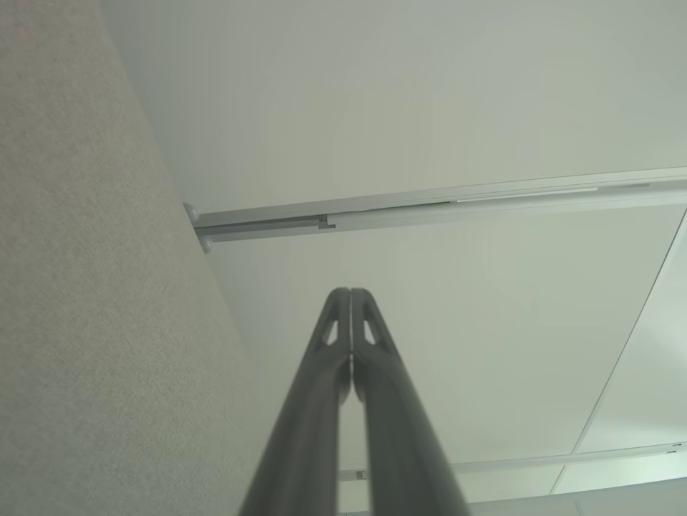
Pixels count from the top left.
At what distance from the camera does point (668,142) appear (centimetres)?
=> 49.2
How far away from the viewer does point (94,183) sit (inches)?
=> 8.8
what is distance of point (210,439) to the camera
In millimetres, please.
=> 341
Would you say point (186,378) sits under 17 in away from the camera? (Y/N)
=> Y
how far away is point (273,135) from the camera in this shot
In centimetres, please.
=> 57.2
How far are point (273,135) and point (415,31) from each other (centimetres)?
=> 26.1
